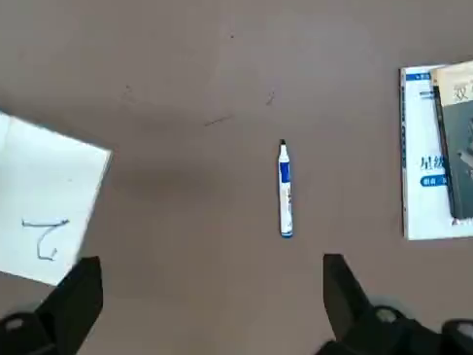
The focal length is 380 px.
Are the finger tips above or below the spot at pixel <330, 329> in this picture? above
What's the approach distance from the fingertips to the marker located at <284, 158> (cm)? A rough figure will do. 35 cm
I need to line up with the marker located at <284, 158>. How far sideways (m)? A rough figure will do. 0.07 m right
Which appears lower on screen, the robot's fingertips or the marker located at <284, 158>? the robot's fingertips
